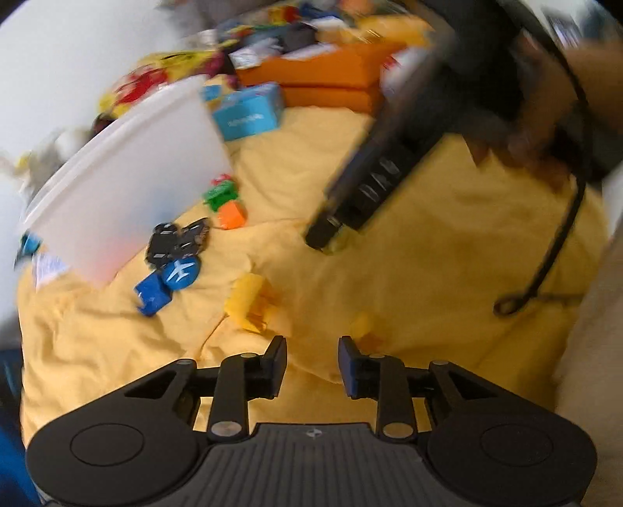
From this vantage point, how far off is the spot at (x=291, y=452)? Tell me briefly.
Roughly 5 centimeters from the viewpoint.
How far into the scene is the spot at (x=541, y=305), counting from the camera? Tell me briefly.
15 centimeters from the camera.
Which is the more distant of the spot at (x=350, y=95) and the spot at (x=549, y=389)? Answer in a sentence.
The spot at (x=350, y=95) is further away.
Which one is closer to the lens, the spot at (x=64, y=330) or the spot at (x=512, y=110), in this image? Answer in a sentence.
The spot at (x=512, y=110) is closer to the camera.
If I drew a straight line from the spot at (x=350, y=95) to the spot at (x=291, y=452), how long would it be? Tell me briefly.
Roughly 43 centimeters.
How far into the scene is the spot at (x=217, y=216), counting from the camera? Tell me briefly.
Estimated at 31 centimeters.
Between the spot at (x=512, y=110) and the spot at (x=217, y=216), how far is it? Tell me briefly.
29 centimeters or so.
